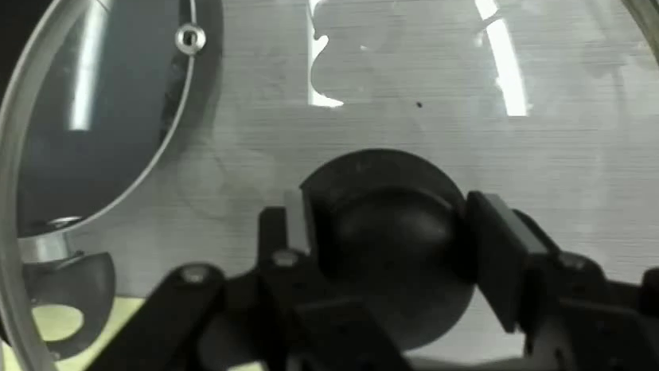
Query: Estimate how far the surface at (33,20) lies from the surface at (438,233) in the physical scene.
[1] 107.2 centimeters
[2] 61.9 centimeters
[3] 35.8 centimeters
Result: 3
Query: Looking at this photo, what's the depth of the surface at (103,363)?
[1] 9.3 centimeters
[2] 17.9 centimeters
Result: 1
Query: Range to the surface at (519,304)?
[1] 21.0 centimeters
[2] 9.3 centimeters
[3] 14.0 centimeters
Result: 3
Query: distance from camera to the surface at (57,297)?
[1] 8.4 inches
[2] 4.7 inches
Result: 1
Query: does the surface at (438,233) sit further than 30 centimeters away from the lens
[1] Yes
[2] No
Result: 2
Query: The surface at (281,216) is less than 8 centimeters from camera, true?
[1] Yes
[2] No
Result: 2
